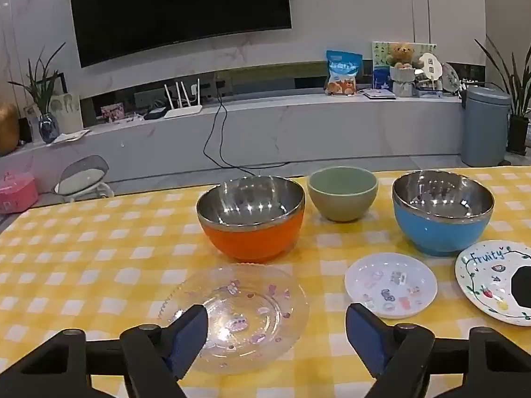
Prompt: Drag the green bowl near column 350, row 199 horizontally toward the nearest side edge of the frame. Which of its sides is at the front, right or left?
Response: right

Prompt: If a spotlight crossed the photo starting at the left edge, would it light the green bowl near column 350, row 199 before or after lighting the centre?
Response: after

